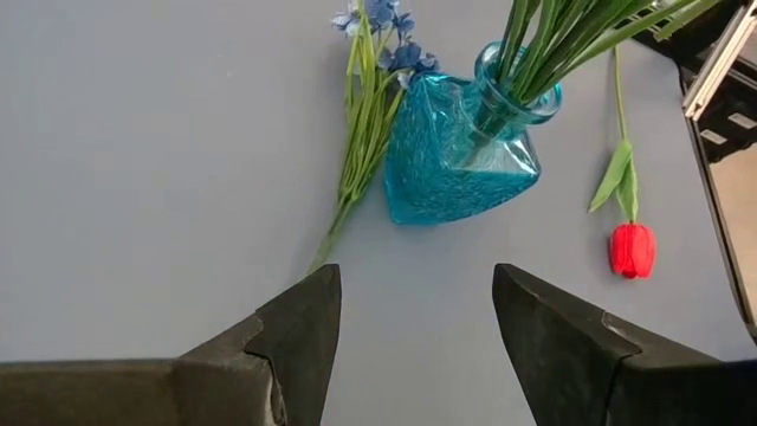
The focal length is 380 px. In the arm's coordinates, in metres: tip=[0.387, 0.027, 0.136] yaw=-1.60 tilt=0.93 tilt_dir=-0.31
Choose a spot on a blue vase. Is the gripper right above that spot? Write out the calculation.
Blue vase: at (461, 155)
Going straight down, the gripper lands at: (317, 362)
Gap right in the image ≈ 0.045 m
Gap up in the image ≈ 0.087 m
Image right, in the arm's axes = (cos(yaw), sin(yaw)) = (cos(-1.60), sin(-1.60)) = (-0.029, -1.000)
Image up, in the arm's axes = (-sin(yaw), cos(yaw)) = (1.000, -0.029)
Move = gap right × image right + gap up × image up = 0.045 × (-0.029, -1.000) + 0.087 × (1.000, -0.029) = (0.086, -0.048) m
Goal = tip + move = (0.387, 0.027) + (0.086, -0.048) = (0.473, -0.021) m
Distance to move = √(0.086² + (-0.048)²) = 0.098 m
Lined up (within 0.02 m)? 0.098 ≥ 0.02, so no
